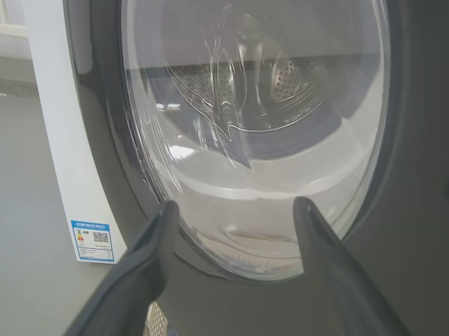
What distance separates the blue label sticker seen at (92, 240) from the camera?
A: 53.7 centimeters B: 24.9 centimeters
-> A
Do you know how wide the blue label sticker seen at (92, 240) is?
A: 13.3 centimeters B: 7.1 centimeters
-> B
